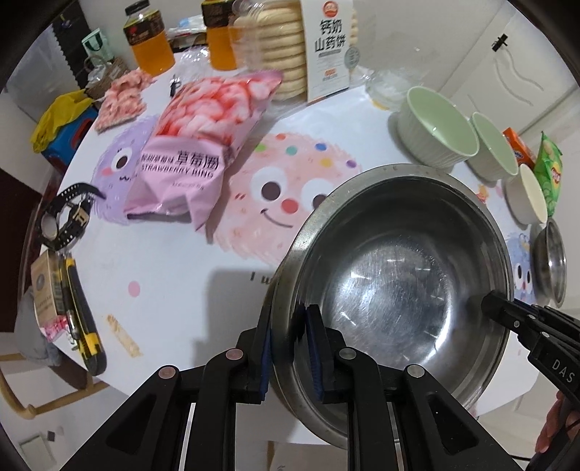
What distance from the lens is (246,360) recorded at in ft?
0.246

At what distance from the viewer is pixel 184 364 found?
18.9 centimetres

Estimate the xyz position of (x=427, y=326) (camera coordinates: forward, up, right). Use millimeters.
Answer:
(149, -57, 109)

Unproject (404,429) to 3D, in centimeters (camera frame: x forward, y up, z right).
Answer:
(4.9, -5.7, 3.7)

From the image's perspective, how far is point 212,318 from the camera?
7.94 inches

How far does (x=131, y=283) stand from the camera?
0.649ft

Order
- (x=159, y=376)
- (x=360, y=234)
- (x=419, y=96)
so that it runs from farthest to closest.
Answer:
(x=419, y=96) > (x=360, y=234) > (x=159, y=376)

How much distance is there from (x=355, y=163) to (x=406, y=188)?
13.9 centimetres

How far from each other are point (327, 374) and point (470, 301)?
0.508 feet

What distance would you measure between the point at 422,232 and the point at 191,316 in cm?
21.9

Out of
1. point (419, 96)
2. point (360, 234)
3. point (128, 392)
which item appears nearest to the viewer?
point (360, 234)

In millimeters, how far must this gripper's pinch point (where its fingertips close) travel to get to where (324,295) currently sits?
28

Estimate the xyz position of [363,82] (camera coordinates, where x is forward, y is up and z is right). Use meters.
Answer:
(0.248, 0.259, 0.108)

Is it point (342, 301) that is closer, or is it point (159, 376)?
point (159, 376)

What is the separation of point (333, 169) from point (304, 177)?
36 millimetres

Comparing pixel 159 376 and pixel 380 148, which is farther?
pixel 380 148

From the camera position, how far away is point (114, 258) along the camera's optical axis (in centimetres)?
19.9

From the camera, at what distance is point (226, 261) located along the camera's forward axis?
0.212 metres

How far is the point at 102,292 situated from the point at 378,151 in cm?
38.6

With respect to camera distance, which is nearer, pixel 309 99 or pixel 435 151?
pixel 435 151

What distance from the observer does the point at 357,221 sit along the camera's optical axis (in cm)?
13.6

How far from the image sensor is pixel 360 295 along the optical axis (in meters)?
0.150

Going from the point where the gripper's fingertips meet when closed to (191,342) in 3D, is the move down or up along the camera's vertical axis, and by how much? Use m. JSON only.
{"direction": "down", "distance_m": 0.053}

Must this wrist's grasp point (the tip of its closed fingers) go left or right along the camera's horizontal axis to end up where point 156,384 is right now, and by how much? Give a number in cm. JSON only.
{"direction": "left", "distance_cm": 4.6}

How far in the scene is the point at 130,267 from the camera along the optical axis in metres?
0.201

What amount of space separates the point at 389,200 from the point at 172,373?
5.72 inches

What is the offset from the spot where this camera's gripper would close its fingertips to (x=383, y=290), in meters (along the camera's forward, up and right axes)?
(0.021, 0.009, 0.067)
